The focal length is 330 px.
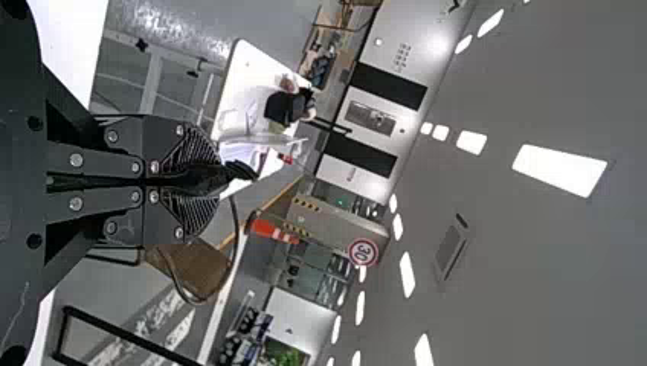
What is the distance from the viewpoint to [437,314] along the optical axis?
12.294 ft

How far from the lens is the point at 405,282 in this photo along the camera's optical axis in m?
5.33

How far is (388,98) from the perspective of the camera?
9363 millimetres

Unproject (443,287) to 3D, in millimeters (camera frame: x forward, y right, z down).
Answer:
(3879, 1402, 1253)

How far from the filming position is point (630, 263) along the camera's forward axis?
1.74 metres

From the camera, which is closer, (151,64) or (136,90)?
(151,64)

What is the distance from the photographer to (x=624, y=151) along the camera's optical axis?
206.1 centimetres

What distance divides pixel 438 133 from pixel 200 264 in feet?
20.86

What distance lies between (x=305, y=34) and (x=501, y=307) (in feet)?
11.67

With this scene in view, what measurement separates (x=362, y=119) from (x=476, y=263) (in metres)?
6.71

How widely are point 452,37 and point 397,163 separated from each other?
148.04 inches

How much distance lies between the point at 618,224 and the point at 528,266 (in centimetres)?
75.4

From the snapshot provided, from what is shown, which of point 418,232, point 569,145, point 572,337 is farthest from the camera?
point 418,232

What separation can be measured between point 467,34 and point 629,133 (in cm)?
719.3

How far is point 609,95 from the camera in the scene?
2397 mm

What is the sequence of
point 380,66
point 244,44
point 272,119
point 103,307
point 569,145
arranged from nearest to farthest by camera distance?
point 244,44 < point 272,119 < point 103,307 < point 569,145 < point 380,66

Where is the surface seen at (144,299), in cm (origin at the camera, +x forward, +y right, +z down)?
(277.0, -152.1, 100.2)

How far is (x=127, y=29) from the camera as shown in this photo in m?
1.51

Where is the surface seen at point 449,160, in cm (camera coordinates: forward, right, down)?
(560.6, 212.6, -35.0)

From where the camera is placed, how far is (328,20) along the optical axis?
4.76 meters

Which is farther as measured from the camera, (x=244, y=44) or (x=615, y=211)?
(x=615, y=211)

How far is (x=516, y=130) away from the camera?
11.887ft

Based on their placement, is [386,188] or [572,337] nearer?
[572,337]
